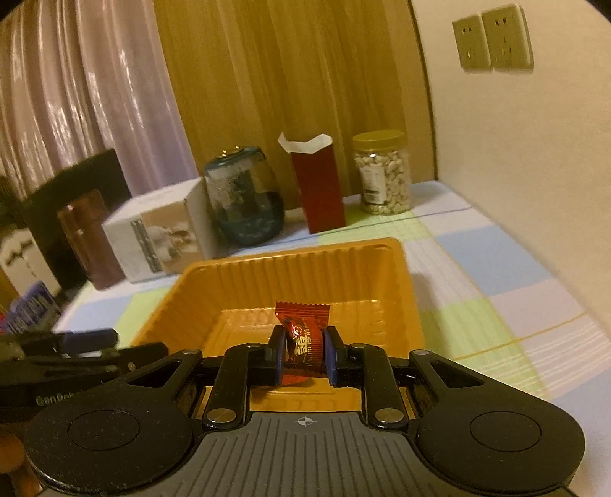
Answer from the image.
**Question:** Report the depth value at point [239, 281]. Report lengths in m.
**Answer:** Around 0.356 m.

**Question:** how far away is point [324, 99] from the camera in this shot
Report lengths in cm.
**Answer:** Around 49.4 cm.

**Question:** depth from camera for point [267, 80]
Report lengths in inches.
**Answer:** Around 18.4 in.

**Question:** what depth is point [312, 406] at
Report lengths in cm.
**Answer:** Around 23.1 cm.

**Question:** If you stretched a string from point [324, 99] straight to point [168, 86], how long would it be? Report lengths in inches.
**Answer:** Around 44.2 in.

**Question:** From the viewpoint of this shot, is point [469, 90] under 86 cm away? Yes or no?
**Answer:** Yes.

